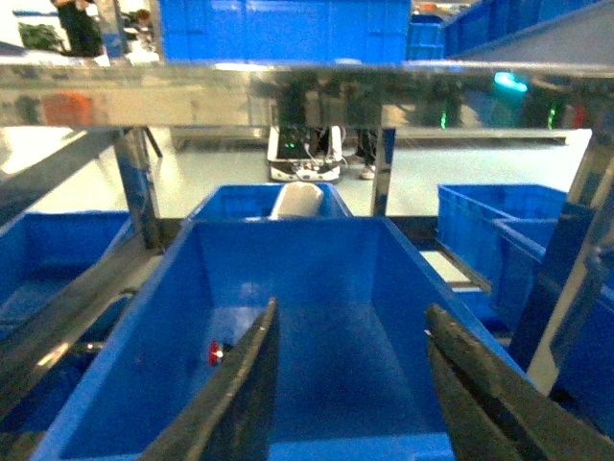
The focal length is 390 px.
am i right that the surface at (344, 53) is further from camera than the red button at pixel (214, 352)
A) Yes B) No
A) Yes
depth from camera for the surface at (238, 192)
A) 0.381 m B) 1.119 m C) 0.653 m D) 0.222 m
B) 1.119 m
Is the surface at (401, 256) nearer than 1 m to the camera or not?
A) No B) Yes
B) Yes
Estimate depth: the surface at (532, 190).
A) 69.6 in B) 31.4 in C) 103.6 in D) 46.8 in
D) 46.8 in
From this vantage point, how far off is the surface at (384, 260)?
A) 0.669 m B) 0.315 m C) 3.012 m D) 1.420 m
A) 0.669 m
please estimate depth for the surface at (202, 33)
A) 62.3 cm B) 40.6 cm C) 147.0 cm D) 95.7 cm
A) 62.3 cm
